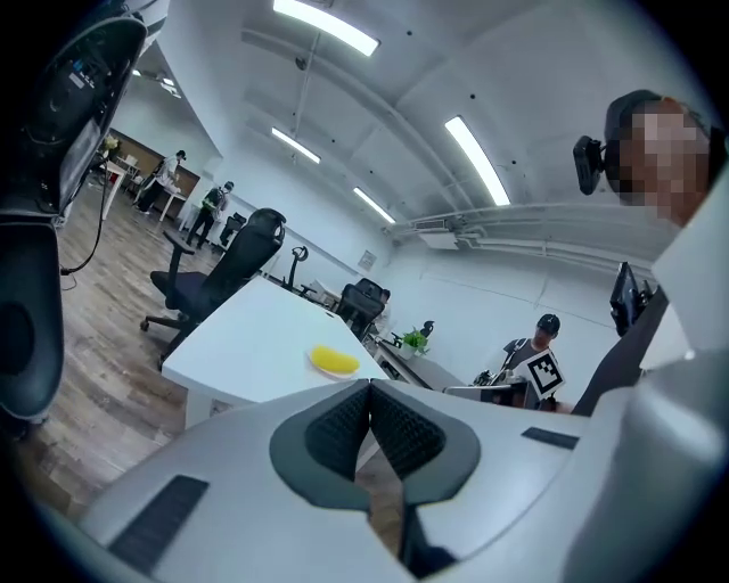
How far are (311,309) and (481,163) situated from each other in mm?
2179

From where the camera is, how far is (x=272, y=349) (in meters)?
0.384

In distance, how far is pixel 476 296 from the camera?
2.771 m

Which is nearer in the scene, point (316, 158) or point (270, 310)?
point (270, 310)

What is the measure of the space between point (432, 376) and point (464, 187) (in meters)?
3.098

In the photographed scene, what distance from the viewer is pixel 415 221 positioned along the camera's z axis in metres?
3.736

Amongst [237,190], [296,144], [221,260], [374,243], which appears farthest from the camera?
[374,243]

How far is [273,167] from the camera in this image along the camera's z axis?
11.608ft

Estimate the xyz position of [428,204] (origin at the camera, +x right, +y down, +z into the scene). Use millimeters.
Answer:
(1399, -2007, 3475)

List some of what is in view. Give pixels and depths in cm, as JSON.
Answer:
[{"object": "corn cob", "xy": [336, 360], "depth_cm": 43.3}]

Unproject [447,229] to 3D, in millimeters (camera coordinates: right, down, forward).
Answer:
(1571, -1259, 3058)

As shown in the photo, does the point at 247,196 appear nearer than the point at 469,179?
No

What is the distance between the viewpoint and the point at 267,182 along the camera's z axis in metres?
3.573

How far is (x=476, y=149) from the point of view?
1262 millimetres

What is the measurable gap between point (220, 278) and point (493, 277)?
3.591 m

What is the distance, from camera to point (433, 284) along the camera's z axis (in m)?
3.682

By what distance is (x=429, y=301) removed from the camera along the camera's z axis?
11.587 ft

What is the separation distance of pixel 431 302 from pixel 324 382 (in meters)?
3.463
